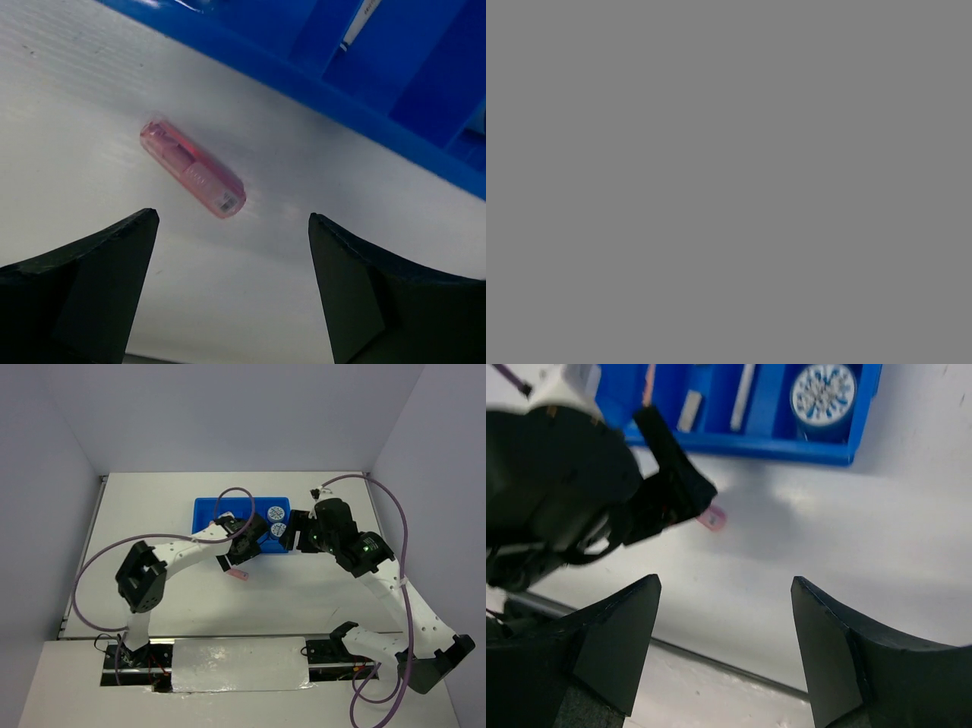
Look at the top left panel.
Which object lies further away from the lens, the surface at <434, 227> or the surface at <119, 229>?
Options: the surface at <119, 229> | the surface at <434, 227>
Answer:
the surface at <434, 227>
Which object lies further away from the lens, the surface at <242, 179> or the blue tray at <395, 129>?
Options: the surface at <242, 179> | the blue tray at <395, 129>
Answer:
the surface at <242, 179>
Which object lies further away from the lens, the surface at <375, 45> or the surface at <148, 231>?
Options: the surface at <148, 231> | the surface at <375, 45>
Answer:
the surface at <375, 45>
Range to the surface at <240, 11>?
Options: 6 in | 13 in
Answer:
6 in
